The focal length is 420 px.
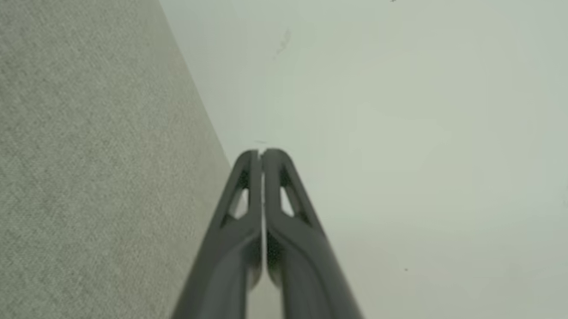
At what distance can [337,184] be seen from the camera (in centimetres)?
68.6

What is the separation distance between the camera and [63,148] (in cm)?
19.1

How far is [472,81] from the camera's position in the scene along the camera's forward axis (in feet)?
1.900

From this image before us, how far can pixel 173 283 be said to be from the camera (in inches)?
10.46

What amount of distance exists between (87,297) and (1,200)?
6.3cm

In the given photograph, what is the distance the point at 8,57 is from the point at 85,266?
10.0 centimetres

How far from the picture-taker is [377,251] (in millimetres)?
713

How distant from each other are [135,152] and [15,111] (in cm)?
8.7

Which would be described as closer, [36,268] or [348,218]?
[36,268]

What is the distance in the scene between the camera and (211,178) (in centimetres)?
36.5

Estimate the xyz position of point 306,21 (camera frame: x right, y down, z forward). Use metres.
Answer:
(0.031, -0.191, 0.572)

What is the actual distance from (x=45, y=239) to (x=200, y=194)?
6.33 inches

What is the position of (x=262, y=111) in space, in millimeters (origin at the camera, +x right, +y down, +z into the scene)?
(-37, -77, 673)

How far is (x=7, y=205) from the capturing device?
6.24 inches

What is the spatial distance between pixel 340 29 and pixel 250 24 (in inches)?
4.97

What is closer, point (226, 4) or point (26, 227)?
point (26, 227)

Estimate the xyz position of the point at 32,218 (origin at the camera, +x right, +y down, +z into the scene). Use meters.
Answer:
(-0.103, 0.024, 0.169)

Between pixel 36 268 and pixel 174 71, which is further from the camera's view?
pixel 174 71

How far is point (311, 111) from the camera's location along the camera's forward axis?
0.650m

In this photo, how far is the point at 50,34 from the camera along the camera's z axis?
0.193m

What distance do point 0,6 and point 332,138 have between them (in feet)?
1.748

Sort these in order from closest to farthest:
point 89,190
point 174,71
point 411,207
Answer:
point 89,190 → point 174,71 → point 411,207

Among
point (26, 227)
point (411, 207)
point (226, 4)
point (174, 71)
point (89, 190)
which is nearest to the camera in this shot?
point (26, 227)
